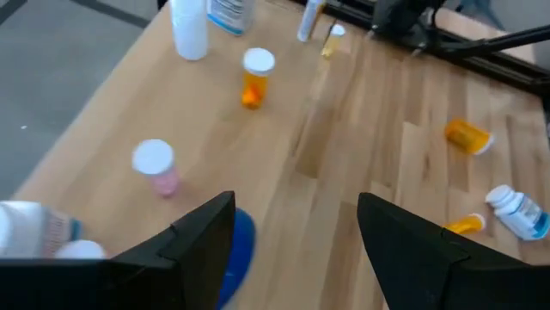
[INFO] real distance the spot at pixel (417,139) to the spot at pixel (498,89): 27.5 cm.
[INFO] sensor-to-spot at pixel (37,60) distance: 135.3 cm.
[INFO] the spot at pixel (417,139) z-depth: 50.8 cm.
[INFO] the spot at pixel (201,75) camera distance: 29.8 cm.
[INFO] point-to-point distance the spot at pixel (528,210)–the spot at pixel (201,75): 53.2 cm.
